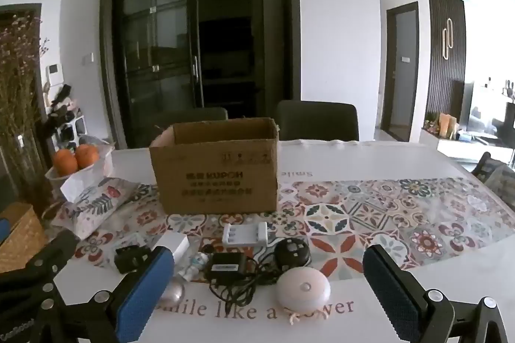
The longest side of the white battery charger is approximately 7.4 centimetres.
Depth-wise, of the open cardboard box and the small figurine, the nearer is the small figurine.
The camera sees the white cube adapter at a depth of 33.7 centimetres.
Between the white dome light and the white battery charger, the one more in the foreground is the white dome light.
